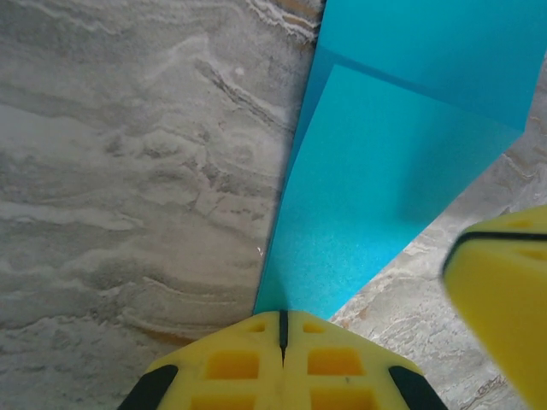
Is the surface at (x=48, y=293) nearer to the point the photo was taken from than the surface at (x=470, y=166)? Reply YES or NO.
YES
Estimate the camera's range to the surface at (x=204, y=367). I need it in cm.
Approx. 6.4 cm
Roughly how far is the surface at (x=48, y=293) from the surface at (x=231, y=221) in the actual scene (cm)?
Approx. 3.8 cm
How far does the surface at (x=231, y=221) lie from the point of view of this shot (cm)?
Approx. 7.7 cm
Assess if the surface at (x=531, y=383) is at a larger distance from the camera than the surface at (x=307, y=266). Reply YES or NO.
NO
